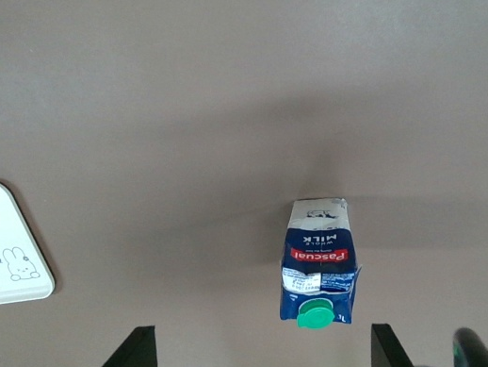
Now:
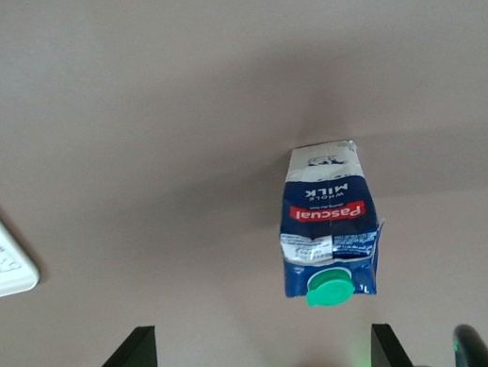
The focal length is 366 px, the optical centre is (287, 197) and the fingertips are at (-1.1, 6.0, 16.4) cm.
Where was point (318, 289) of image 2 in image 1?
[307, 313]
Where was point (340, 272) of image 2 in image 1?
[324, 302]
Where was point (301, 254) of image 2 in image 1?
[297, 284]
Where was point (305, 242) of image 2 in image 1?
[301, 276]
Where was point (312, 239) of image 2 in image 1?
[306, 274]
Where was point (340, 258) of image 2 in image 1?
[325, 290]
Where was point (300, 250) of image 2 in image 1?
[296, 281]
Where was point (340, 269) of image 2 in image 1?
[325, 299]
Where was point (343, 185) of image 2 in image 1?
[333, 235]
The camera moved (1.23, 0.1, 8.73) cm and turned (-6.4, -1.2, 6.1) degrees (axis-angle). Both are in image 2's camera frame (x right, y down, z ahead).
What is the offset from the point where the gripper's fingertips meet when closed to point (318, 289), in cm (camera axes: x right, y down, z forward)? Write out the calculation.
In image 1: (307, 313)
Lens distortion: small
Without the rotation = (307, 313) rotated by (6.4, 1.2, -6.1) degrees = (324, 267)
Parallax in y = 267 − 289 = -22 px
Pixels from centre = 267 − 197 = 70 px
Depth = (focal length × move down − pixels from centre × move ahead) / parallax = (366 × 0.1 − 70 × 8.73) / (-22) = (36.6 − 611.1) / (-22) = -574.5 / (-22) = 26.1 cm
Right of the camera = (x − centre x) × depth / focal length = (318 − 287) × 26.1 / 366 = 2.2 cm
Down from the camera = (y − centre y) × depth / focal length = (289 − 197) × 26.1 / 366 = 6.6 cm
Offset = (right, down, depth) − fingertips = (2.2, 6.6, 26.1) − (-1.1, 6.0, 16.4) = (3.3, 0.6, 9.7) cm
Between the fingers? no
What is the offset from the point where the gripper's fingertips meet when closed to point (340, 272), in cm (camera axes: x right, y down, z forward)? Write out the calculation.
In image 1: (324, 302)
Lens distortion: small
Without the rotation = (324, 302) rotated by (6.4, 1.2, -6.1) degrees = (339, 254)
Parallax in y = 254 − 272 = -18 px
Pixels from centre = 254 − 197 = 57 px
Depth = (focal length × move down − pixels from centre × move ahead) / parallax = (366 × 0.1 − 57 × 8.73) / (-18) = (36.6 − 497.61) / (-18) = -461.01 / (-18) = 25.6 cm
Right of the camera = (x − centre x) × depth / focal length = (340 − 287) × 25.6 / 366 = 3.7 cm
Down from the camera = (y − centre y) × depth / focal length = (272 − 197) × 25.6 / 366 = 5.2 cm
Offset = (right, down, depth) − fingertips = (3.7, 5.2, 25.6) − (-1.1, 6.0, 16.4) = (4.8, -0.8, 9.2) cm
Between the fingers? no
